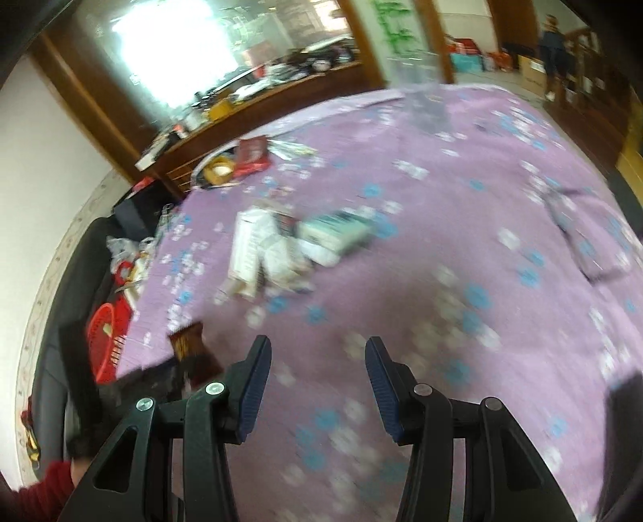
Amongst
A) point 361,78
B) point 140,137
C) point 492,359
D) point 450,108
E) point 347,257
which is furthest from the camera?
point 140,137

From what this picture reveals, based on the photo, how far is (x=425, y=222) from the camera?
0.265m

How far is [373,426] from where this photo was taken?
0.179 m

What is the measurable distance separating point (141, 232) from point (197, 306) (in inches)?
43.36

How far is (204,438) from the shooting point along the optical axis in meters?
0.052

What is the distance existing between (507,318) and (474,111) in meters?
0.431

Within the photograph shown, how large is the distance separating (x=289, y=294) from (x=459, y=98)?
545 millimetres

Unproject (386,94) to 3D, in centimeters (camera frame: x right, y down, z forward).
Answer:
(17.2, -45.5, 47.2)

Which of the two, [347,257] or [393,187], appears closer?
[347,257]

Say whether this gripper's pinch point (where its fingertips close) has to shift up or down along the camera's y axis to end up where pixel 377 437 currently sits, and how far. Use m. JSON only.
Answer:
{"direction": "down", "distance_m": 0.099}

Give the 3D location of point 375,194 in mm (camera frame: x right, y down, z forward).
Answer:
(80, -115, 320)

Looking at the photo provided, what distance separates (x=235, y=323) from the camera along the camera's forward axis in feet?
0.970

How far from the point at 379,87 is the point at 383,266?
0.717 m

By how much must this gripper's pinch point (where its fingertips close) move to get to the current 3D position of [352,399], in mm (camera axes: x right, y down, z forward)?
(30, 72, 70)

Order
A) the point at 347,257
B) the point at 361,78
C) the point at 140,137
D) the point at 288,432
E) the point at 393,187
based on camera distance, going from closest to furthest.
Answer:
the point at 288,432, the point at 347,257, the point at 393,187, the point at 361,78, the point at 140,137

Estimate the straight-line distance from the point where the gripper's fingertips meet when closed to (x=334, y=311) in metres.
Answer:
0.124

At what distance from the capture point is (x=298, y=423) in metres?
0.203

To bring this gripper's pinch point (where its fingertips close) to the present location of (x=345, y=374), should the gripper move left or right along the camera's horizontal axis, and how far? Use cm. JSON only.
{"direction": "right", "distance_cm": 2.5}

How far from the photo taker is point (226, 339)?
0.288m

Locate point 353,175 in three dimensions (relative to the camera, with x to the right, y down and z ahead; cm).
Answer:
(5.7, -15.9, 35.8)

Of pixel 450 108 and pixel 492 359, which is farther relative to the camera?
pixel 450 108

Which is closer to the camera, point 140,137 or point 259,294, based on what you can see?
point 259,294

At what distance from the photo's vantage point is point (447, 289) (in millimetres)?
215

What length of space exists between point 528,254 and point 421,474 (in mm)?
260

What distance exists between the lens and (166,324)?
1.158ft

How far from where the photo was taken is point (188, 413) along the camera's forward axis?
0.198 ft

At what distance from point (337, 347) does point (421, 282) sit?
0.104m
